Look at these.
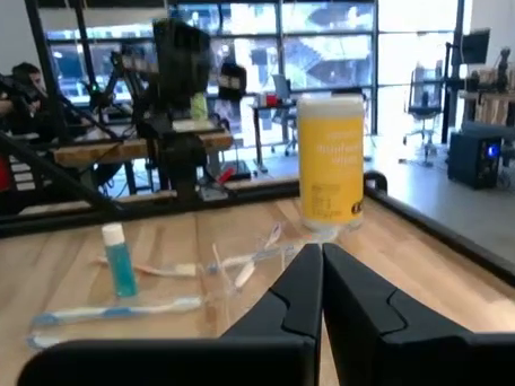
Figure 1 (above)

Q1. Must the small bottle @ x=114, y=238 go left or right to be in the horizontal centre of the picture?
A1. Right.

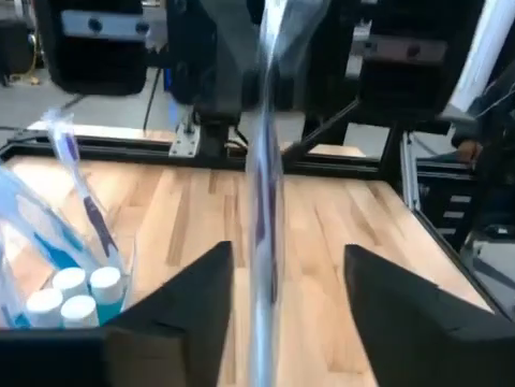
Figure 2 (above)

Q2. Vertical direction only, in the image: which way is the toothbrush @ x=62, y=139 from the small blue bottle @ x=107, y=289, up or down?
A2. Up.

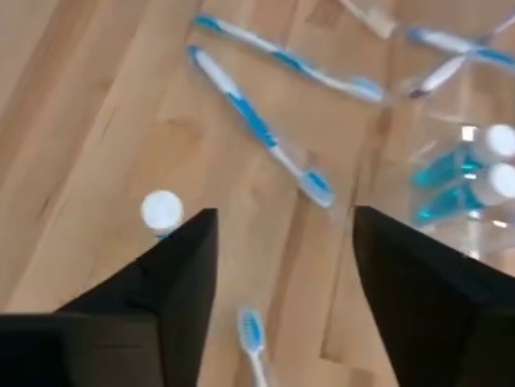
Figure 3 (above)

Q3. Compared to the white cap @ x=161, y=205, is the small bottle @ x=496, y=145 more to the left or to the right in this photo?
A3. Right.

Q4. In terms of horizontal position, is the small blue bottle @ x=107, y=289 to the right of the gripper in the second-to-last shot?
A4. No.

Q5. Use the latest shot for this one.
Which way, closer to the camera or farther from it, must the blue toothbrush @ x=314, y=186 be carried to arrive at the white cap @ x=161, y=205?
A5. Closer.

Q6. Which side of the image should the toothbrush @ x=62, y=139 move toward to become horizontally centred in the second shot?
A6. Right.

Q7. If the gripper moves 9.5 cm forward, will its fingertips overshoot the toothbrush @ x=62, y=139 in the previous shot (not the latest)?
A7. No.

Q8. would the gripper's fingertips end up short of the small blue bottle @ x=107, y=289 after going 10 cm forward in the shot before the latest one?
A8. Yes.

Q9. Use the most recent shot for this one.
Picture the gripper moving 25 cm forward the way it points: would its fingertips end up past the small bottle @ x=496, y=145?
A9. Yes.

